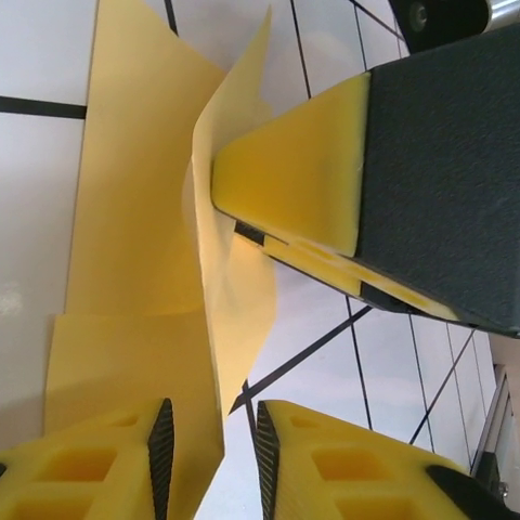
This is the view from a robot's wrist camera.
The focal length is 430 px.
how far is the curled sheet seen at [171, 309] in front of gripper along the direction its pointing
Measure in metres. Around 0.045 metres to go.
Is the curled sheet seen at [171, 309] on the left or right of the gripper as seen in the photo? The answer is left.
